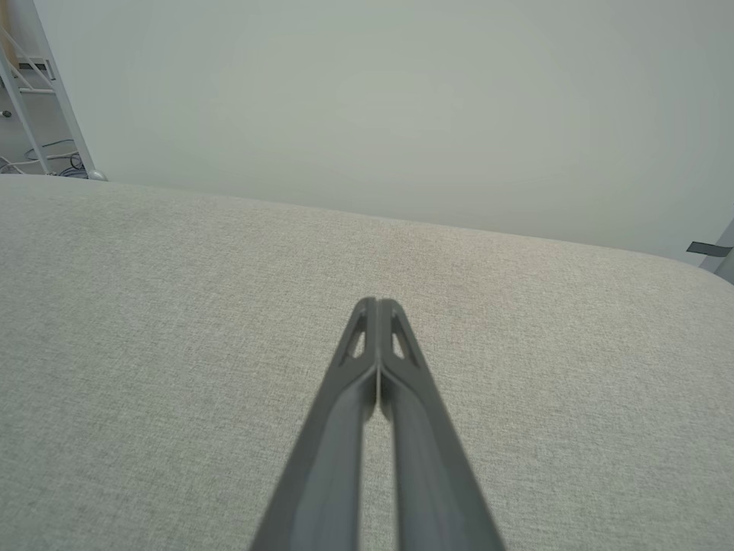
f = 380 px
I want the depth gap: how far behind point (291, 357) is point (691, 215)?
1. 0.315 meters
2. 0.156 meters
1.
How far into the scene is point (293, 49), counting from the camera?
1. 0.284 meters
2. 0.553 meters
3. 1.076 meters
2.
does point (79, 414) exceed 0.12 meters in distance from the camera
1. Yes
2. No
1.
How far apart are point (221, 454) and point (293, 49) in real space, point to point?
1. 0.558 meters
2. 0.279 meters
1.
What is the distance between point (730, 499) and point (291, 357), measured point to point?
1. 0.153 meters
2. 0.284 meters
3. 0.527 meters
2.
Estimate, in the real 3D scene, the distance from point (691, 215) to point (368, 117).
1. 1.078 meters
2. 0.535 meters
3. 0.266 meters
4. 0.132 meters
2.
